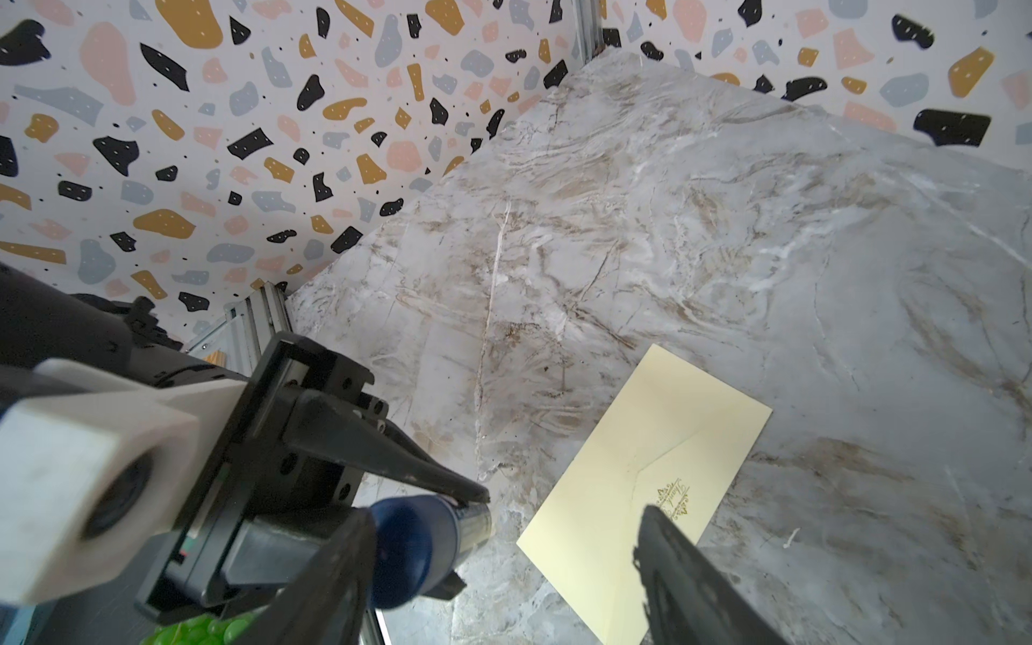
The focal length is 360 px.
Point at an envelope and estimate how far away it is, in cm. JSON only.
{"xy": [664, 451], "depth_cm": 31.7}
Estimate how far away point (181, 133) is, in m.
0.473
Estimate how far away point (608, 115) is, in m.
0.567
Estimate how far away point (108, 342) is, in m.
0.153
